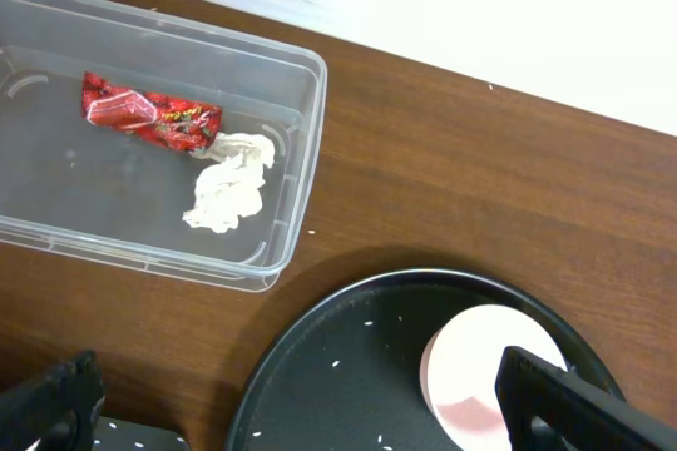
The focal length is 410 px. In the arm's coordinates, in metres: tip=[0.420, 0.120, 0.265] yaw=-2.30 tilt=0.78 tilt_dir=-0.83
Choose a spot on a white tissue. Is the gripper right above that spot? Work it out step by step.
White tissue: at (230, 188)
Where the gripper would land: (269, 362)
Offset right in the picture ≈ -0.041 m
Offset up in the picture ≈ 0.146 m
Picture right, in the arm's axes = (cos(yaw), sin(yaw)) = (cos(-2.30), sin(-2.30)) = (-0.666, -0.746)
Picture up, in the arm's axes = (-sin(yaw), cos(yaw)) = (0.746, -0.666)
Move = offset right × picture right + offset up × picture up = -0.041 × (-0.666, -0.746) + 0.146 × (0.746, -0.666) = (0.136, -0.067) m
Target = tip + move = (0.420, 0.120) + (0.136, -0.067) = (0.556, 0.053) m
Distance to move = √(0.136² + (-0.067)²) = 0.152 m
Lined up (within 0.02 m)? 0.152 ≥ 0.02, so no
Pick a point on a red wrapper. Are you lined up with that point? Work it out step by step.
Red wrapper: at (146, 113)
Where the gripper would land: (269, 362)
Offset right in the picture ≈ -0.124 m
Offset up in the picture ≈ 0.220 m
Picture right, in the arm's axes = (cos(yaw), sin(yaw)) = (cos(-2.30), sin(-2.30)) = (-0.666, -0.746)
Picture up, in the arm's axes = (-sin(yaw), cos(yaw)) = (0.746, -0.666)
Move = offset right × picture right + offset up × picture up = -0.124 × (-0.666, -0.746) + 0.220 × (0.746, -0.666) = (0.247, -0.054) m
Target = tip + move = (0.420, 0.120) + (0.247, -0.054) = (0.667, 0.066) m
Distance to move = √(0.247² + (-0.054)²) = 0.253 m
Lined up (within 0.02 m)? 0.253 ≥ 0.02, so no
